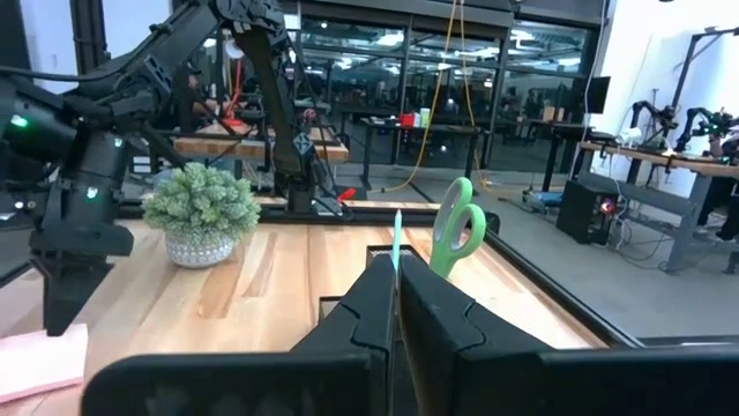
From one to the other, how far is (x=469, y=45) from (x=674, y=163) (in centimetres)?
238.0

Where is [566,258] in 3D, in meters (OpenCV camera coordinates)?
(1.544, 0.411, 2.907)

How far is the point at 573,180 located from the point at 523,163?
4.640 ft

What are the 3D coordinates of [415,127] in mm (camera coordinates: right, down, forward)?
(453, -750, 3627)

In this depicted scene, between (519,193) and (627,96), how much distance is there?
150.5 centimetres

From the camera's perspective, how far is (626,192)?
10.491 feet

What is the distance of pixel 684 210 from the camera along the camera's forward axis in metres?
2.77

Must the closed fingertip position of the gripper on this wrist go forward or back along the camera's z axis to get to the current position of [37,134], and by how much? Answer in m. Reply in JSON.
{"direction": "forward", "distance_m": 0.212}

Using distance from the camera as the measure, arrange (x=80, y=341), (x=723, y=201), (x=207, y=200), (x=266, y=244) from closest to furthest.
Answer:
(x=80, y=341)
(x=207, y=200)
(x=266, y=244)
(x=723, y=201)

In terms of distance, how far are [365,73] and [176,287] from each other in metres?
3.97

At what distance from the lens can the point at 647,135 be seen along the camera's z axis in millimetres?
3266

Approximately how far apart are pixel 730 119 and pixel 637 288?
145.6cm

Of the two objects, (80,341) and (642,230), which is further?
(642,230)

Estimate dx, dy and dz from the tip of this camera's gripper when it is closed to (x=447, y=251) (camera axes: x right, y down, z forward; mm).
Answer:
(58, 21, 218)

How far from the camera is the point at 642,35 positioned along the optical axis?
12.169 ft

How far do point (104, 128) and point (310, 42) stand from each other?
4.04m

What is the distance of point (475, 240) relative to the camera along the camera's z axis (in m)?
0.30

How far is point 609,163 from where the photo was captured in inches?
139.00

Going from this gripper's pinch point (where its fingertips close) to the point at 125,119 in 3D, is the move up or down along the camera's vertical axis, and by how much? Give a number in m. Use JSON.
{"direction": "up", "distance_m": 0.103}

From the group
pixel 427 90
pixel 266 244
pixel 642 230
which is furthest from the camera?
pixel 427 90

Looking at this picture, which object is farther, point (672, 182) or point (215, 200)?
point (672, 182)

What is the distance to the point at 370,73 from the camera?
4.13 meters

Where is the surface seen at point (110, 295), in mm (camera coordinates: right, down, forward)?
(-315, 110, 454)

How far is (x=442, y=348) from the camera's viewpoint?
0.220 ft

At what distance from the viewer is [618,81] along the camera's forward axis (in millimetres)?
3795

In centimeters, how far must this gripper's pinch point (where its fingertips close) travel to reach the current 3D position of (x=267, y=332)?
35.0

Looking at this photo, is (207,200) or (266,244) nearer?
(207,200)
